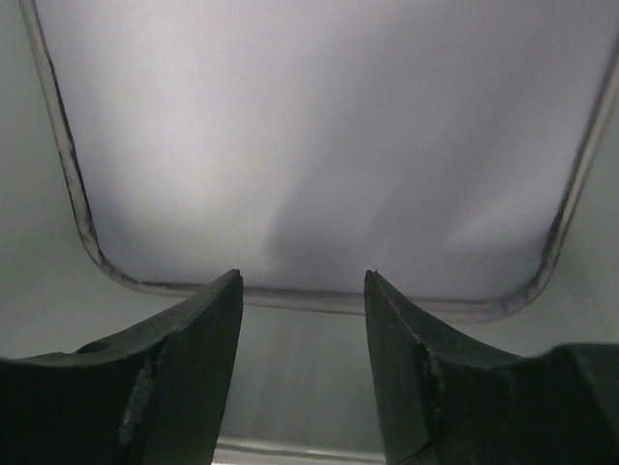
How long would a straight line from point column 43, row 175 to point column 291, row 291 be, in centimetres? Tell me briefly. The distance separating point column 43, row 175 and point column 291, row 291 is roughly 12.1 cm.
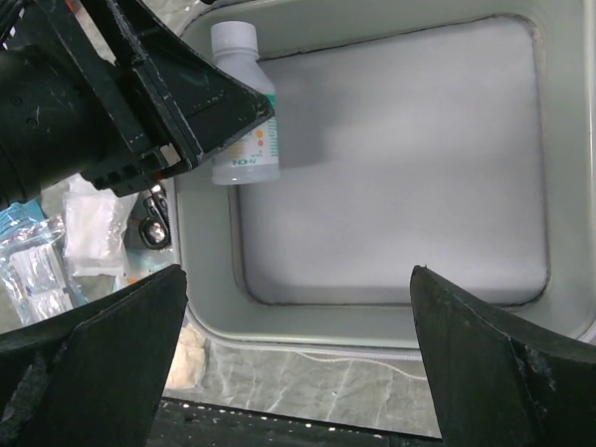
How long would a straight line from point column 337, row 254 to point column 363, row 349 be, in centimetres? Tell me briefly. The distance separating point column 337, row 254 and point column 363, row 349 is roughly 9.6 cm.
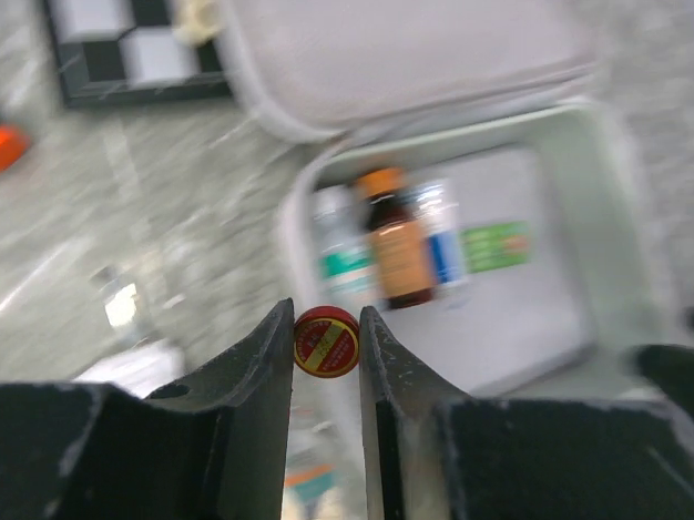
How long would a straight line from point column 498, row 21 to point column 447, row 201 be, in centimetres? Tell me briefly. The distance separating point column 498, row 21 and point column 447, row 201 is roughly 12.6 cm.
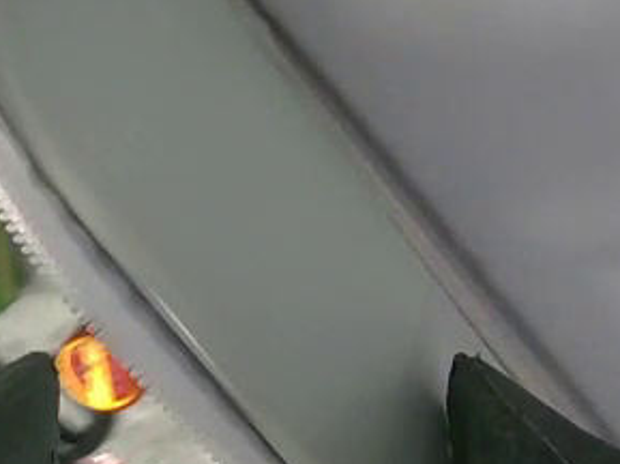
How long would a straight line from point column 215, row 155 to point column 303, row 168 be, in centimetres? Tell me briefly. The distance separating point column 215, row 155 and point column 303, row 168 is roughly 2.3 cm.
